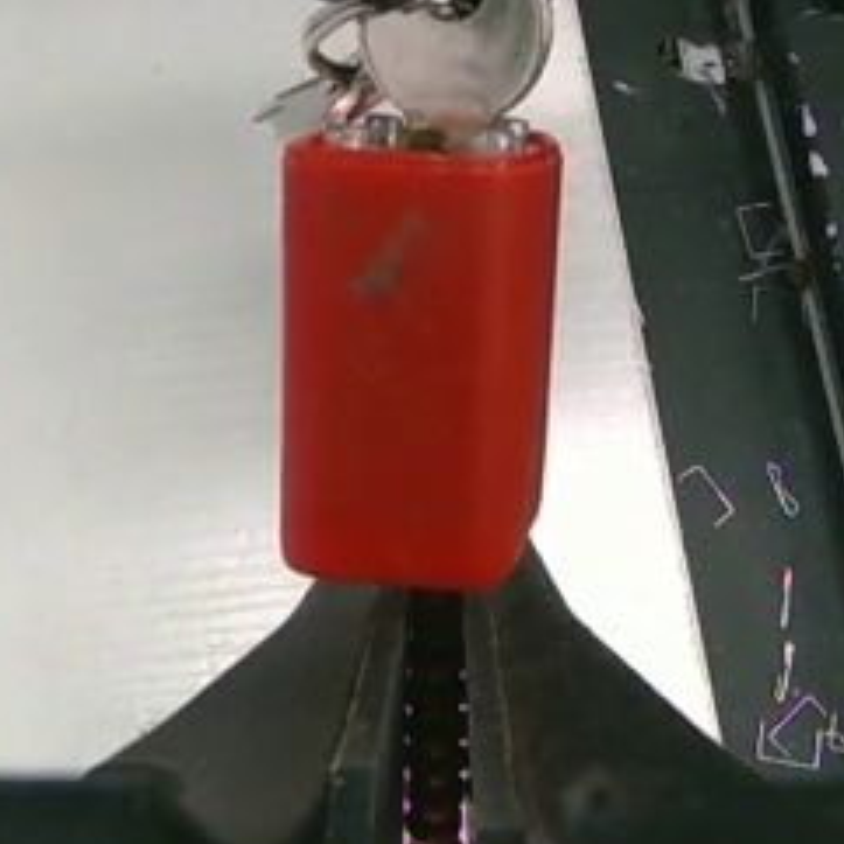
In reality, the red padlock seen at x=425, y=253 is 1.8cm wide.
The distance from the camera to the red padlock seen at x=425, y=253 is 8.9cm.
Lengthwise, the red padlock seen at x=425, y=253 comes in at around 3.0cm.
